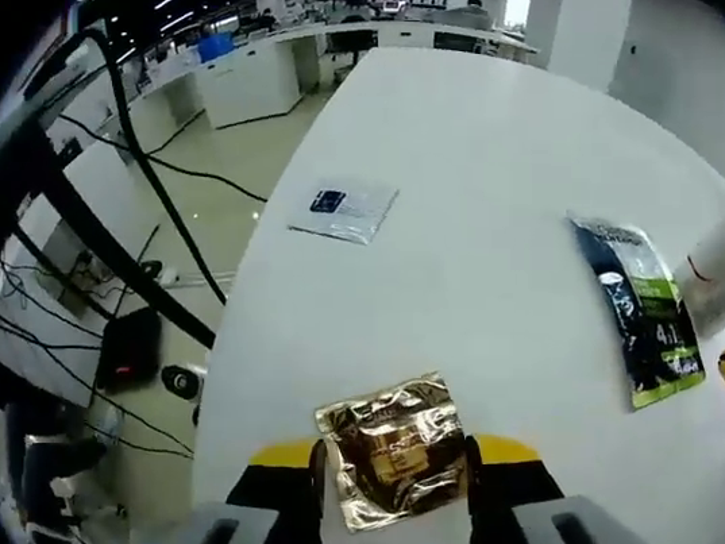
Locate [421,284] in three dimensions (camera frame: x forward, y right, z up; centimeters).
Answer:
(15.7, 3.3, -0.7)

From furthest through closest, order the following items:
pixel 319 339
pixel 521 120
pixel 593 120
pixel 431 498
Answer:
1. pixel 593 120
2. pixel 521 120
3. pixel 319 339
4. pixel 431 498

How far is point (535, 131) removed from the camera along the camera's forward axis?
0.279m

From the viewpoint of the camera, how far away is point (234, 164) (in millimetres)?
1728

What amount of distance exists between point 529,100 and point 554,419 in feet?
1.607

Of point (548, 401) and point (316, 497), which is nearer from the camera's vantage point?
point (316, 497)

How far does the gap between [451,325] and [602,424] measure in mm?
106

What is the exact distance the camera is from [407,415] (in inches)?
4.59

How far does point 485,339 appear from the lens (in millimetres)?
134

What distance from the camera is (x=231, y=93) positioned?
1.941 metres

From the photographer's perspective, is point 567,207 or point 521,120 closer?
point 567,207

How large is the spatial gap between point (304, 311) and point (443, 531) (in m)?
0.132

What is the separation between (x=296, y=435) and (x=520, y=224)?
193mm

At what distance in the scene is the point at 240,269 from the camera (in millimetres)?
178

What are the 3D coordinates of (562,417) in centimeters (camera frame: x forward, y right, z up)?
(10.3, 10.0, -7.1)

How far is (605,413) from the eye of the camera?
9.8 cm

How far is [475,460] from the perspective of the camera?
0.075 meters

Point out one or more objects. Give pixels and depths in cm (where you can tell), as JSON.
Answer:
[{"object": "white table", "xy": [486, 211], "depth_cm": 18.9}, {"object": "black-and-green packet", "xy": [637, 312]}, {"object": "dark label", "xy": [328, 203], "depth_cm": 20.5}]
